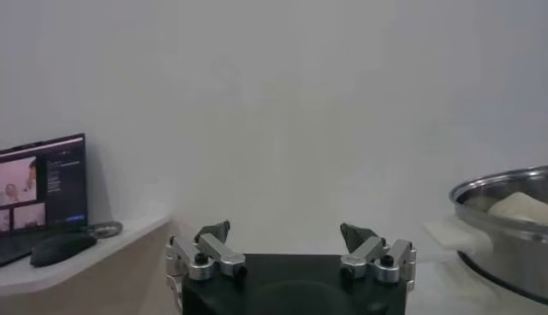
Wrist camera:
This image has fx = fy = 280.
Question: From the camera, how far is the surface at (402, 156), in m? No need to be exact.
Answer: It's roughly 0.67 metres from the lens.

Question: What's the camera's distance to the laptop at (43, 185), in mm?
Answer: Roughly 767 millimetres.

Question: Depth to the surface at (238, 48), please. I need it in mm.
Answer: Somewhere near 709 millimetres.

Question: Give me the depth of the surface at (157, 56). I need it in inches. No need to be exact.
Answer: Estimated at 29 inches.

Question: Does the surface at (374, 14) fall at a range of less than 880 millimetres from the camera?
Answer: yes

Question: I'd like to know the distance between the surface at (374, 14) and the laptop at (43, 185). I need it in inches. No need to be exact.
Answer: About 38 inches.

